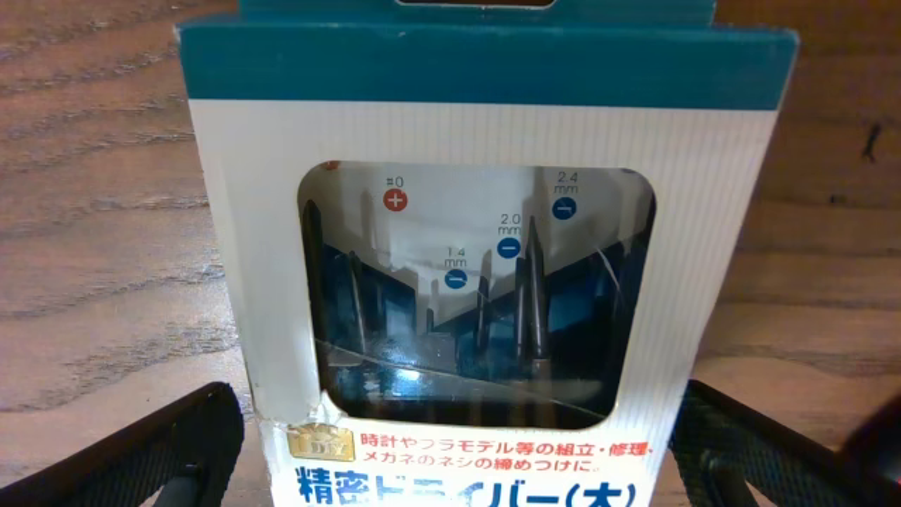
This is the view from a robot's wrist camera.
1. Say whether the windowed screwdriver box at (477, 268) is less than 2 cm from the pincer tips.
no
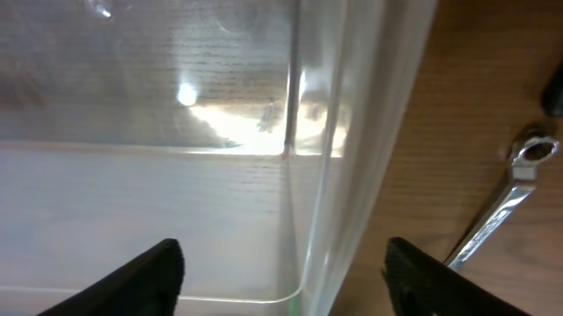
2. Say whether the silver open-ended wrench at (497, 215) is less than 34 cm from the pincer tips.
yes
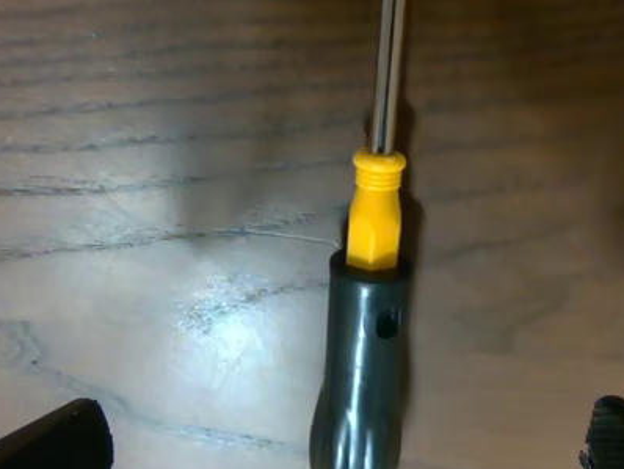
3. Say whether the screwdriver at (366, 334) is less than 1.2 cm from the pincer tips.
no
